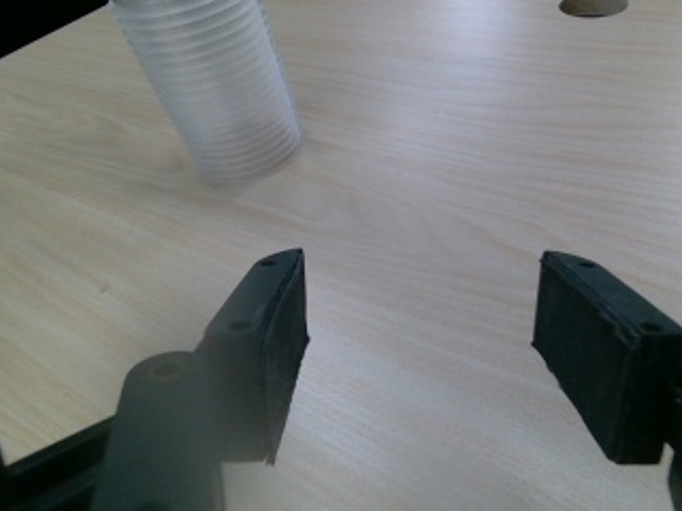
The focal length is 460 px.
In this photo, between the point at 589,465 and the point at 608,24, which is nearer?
the point at 589,465

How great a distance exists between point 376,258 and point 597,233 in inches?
3.92

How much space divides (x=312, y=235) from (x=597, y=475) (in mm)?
157

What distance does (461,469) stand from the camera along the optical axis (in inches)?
5.77

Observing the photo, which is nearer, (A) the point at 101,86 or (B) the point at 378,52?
(B) the point at 378,52

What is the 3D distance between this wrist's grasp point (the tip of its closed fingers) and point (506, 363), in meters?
0.078

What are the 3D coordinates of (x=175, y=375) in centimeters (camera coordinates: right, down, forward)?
(-2.3, 1.7, 6.8)

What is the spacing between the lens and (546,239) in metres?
0.200

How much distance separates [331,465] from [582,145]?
200 mm

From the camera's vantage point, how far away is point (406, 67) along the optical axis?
0.331 metres

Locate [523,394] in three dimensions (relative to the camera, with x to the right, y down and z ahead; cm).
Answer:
(6.4, 4.9, 15.7)

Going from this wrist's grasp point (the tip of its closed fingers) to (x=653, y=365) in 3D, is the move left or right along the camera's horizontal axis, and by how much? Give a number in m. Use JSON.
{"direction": "right", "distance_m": 0.029}

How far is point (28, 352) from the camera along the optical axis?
22.4 centimetres

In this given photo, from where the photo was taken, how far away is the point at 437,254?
8.21 inches

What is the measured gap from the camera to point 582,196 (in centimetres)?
21.2

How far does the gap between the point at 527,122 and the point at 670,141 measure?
7.3cm

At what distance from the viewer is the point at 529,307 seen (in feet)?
0.589

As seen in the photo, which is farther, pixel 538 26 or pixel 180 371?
pixel 538 26

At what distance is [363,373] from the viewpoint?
178 millimetres

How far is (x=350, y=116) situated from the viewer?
30.2cm

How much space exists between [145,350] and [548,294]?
0.175m

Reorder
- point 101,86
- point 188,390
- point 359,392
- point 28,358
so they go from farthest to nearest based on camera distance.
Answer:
point 101,86
point 28,358
point 359,392
point 188,390

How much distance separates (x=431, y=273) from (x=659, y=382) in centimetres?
13.6

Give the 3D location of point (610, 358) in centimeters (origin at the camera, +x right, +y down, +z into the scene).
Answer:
(4.4, 1.7, 7.2)

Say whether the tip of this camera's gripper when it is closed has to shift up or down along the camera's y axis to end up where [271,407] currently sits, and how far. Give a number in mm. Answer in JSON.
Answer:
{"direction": "down", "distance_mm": 19}

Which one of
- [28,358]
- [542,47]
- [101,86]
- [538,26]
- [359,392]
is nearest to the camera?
[359,392]

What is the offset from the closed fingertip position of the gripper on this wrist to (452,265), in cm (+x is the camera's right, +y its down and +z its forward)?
(3.1, -0.2, 9.1)
